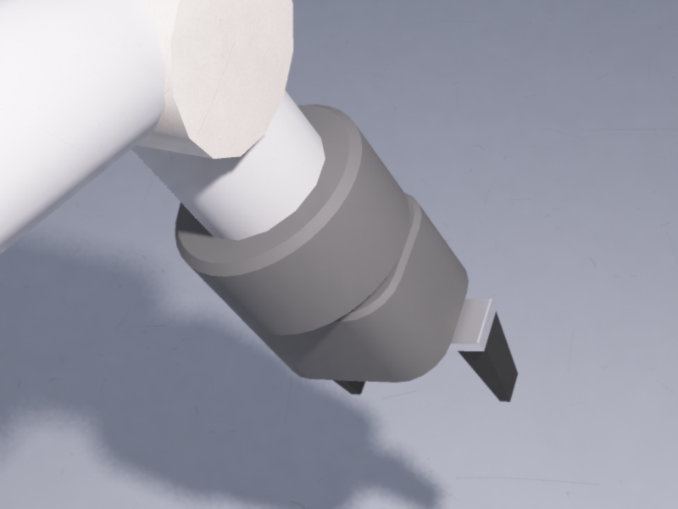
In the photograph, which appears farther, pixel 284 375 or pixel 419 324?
pixel 284 375

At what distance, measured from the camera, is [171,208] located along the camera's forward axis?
1.08 meters

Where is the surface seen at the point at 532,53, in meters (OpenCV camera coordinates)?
(0.224, -0.231, 1.301)

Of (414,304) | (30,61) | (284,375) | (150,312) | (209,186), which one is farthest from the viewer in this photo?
(150,312)

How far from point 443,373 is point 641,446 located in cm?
15.6

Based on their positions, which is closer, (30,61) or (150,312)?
(30,61)

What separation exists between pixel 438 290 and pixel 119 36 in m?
0.17

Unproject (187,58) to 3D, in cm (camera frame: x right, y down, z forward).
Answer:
(-4.1, -5.2, 30.2)

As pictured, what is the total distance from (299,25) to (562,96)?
0.39 metres

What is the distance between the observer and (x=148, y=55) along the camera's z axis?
29.0cm

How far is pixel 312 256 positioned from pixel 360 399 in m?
0.48

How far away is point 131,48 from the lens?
28.2cm

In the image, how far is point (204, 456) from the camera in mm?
791

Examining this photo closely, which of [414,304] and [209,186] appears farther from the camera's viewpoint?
[414,304]

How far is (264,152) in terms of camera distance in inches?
13.78

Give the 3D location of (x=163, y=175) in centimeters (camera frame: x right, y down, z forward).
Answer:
(-5.5, -2.5, 35.3)

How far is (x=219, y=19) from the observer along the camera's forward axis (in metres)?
0.31

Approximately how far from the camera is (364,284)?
377 millimetres

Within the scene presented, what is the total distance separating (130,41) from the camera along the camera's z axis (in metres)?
0.28

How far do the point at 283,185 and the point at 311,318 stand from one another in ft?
0.16

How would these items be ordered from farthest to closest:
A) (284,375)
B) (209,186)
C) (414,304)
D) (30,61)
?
(284,375) > (414,304) > (209,186) > (30,61)

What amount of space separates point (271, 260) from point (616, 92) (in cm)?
91.4

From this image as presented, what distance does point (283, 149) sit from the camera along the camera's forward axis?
1.163ft
